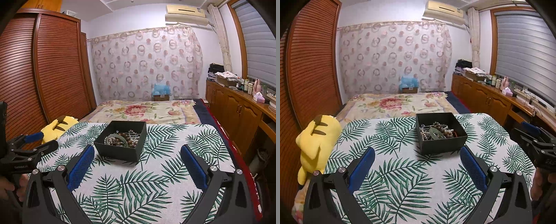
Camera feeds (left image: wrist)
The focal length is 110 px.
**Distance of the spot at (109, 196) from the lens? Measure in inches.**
approximately 7.2 inches

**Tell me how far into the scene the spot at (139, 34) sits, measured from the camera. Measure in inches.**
approximately 65.6 inches

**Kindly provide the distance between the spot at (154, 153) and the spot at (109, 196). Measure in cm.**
approximately 17.5 centimetres

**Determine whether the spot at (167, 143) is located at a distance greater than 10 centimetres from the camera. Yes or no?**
yes

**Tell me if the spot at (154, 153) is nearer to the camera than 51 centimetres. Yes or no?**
yes

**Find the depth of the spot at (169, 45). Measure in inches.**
approximately 65.9 inches

